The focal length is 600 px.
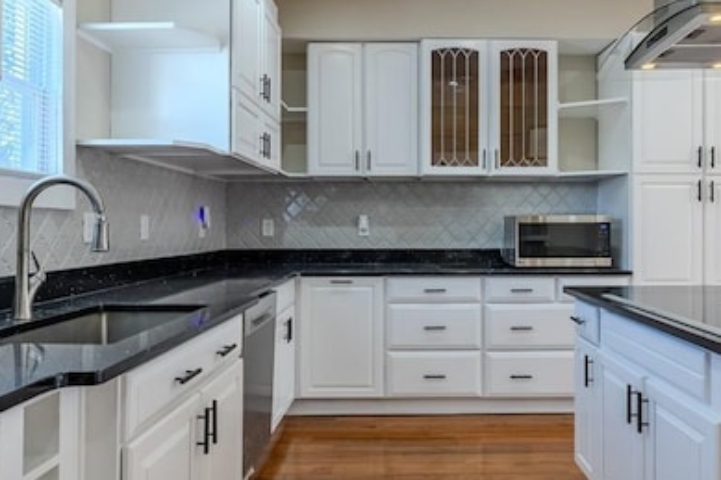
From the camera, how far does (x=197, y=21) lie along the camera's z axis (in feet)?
8.66

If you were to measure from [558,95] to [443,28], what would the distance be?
3.23 ft

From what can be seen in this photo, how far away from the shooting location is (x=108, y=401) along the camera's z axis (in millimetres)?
1329

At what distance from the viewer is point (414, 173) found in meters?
3.87

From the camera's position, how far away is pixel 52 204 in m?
2.18

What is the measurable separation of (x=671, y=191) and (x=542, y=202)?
0.88m

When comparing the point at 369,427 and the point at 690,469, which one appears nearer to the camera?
the point at 690,469

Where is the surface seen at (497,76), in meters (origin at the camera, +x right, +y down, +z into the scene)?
(0.89, -1.05, 3.78)

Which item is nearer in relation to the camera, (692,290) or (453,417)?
(692,290)

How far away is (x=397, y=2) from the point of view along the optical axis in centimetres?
390

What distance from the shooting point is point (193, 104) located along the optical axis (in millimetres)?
2664

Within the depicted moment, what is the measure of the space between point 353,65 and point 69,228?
219cm

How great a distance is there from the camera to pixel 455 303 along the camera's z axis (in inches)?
143

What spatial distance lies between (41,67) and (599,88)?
342cm

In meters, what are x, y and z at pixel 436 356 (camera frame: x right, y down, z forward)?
(0.47, 0.71, 3.66)

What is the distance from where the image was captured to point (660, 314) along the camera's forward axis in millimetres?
1769

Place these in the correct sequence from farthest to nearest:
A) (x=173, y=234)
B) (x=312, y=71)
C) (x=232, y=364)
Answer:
1. (x=312, y=71)
2. (x=173, y=234)
3. (x=232, y=364)

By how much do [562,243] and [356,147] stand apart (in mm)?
1456

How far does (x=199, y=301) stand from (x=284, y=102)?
7.71 feet

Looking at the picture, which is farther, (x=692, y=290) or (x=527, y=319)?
(x=527, y=319)

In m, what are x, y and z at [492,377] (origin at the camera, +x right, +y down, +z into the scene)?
(0.81, 0.83, 3.63)

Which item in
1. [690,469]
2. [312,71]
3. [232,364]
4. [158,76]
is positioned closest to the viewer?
[690,469]

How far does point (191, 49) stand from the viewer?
2635 mm
